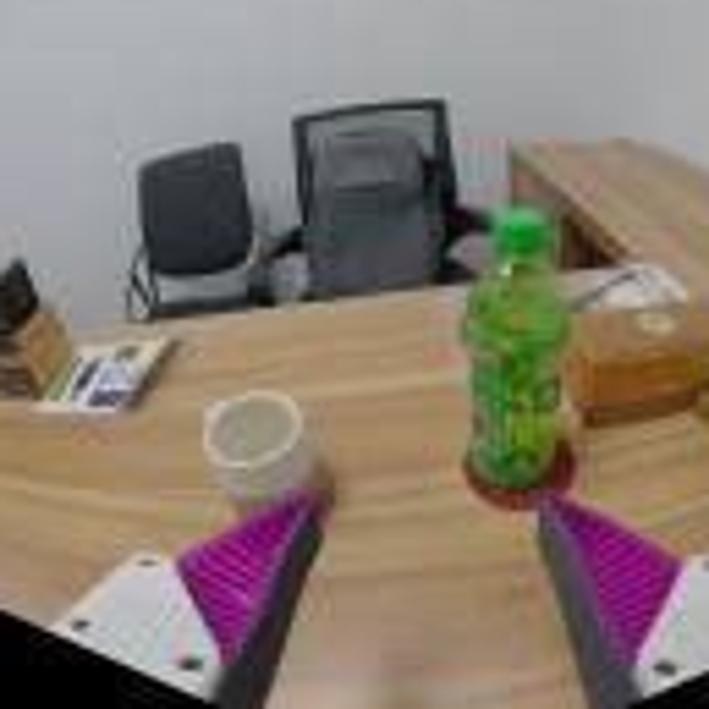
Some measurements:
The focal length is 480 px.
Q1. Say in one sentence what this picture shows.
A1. A gripper with two purple-ridged fingers reaches over a wooden desk that holds a cup, a green bottle and a few other items.

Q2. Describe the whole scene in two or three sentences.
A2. A wooden desk in an office holds a pale cup, a green-capped bottle on a red coaster, a brown box and some printed material. Two dark chairs stand behind the desk in front of a plain, light wall, with another wooden desk or cabinet to the right. The two fingers of a gripper are visible at the bottom.

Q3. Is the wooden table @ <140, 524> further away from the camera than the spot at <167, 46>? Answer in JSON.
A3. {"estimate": false}

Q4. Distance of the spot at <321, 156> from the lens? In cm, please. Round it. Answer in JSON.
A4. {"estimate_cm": 107}

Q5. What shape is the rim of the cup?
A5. Round

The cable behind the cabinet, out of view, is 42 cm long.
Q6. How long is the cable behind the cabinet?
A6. The cable is 42 cm long.

